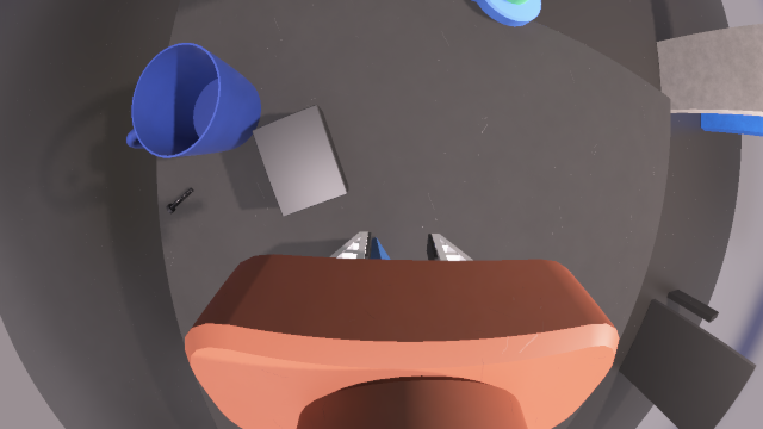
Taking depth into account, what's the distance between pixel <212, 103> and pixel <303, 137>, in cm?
12.9 cm
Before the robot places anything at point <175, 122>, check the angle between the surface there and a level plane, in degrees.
88°
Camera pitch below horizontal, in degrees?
76°
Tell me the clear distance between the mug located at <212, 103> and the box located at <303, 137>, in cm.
1.2 cm
